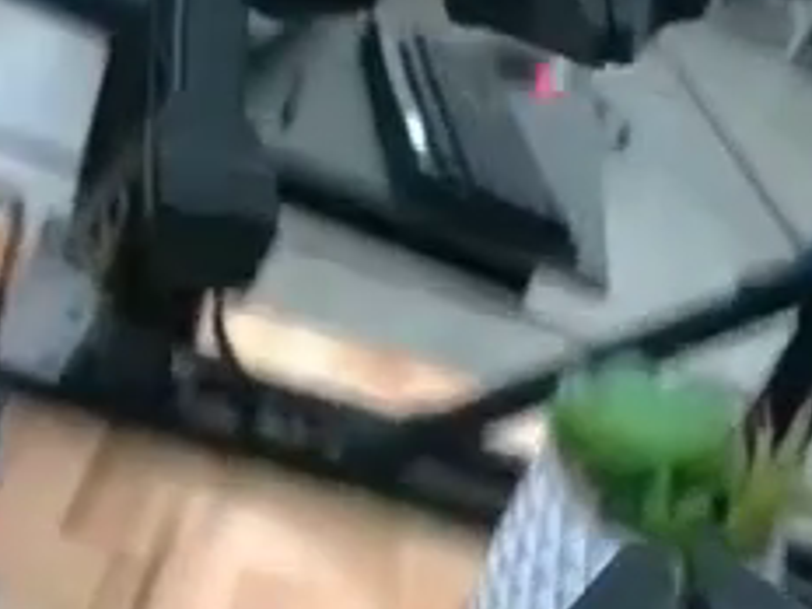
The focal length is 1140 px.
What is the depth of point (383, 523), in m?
0.620
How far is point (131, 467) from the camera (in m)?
0.573
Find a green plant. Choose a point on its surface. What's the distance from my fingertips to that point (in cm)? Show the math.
Where the fingertips would meet: at (678, 595), depth ≈ 11.0 cm
Green plant: at (691, 474), depth ≈ 51.8 cm
Forward = object depth − fingertip depth = 51.8 − 11.0 = 40.8 cm
Right of the fingertips ≈ 4.4 cm
Down from the fingertips ≈ 1.6 cm
Straight-line distance = √(forward² + right² + down²) = √(40.8² + 4.4² + 1.6²) = 41.1 cm
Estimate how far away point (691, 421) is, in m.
0.541
